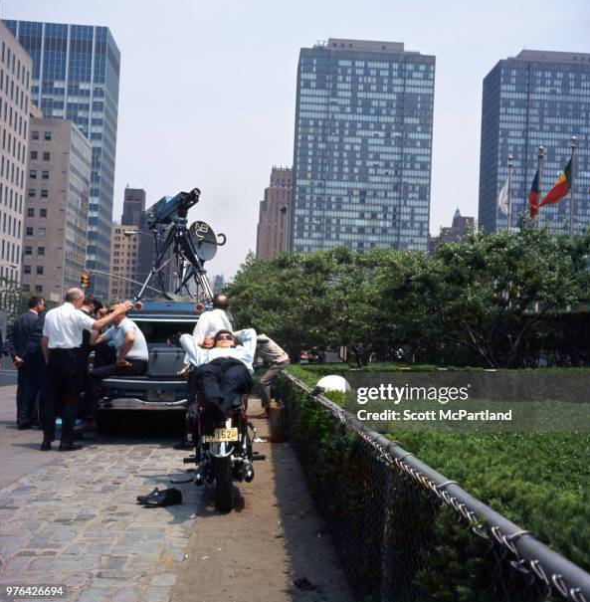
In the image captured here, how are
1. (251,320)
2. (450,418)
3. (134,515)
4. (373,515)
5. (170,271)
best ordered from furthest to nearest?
(251,320) > (170,271) > (450,418) > (134,515) > (373,515)

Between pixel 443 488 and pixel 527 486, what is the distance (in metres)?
0.33

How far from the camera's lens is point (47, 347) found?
390 inches

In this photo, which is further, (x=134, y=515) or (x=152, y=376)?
(x=152, y=376)

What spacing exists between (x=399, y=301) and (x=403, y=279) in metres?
0.85

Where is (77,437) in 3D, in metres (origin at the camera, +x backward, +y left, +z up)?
(-11.46, 3.20, -2.00)

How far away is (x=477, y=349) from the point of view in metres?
26.5

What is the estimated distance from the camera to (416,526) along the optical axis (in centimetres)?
345

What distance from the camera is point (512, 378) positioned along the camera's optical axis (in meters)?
17.1

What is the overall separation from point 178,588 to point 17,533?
169cm

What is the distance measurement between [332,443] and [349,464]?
0.77 m

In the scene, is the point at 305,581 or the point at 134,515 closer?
the point at 305,581

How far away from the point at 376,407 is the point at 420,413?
98 cm

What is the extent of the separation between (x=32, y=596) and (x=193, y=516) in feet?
7.51

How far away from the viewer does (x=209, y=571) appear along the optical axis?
526 cm

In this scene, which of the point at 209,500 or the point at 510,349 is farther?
the point at 510,349

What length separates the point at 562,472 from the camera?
8.19m

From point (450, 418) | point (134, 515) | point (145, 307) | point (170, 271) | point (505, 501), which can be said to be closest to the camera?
point (505, 501)

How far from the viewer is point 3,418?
1385cm

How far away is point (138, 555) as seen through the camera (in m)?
5.47

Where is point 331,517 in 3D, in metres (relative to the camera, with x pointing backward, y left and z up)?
(-5.97, -0.28, -1.66)

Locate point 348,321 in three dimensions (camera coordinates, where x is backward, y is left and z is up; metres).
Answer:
(-31.07, -2.14, -0.83)

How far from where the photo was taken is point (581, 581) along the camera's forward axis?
6.31ft
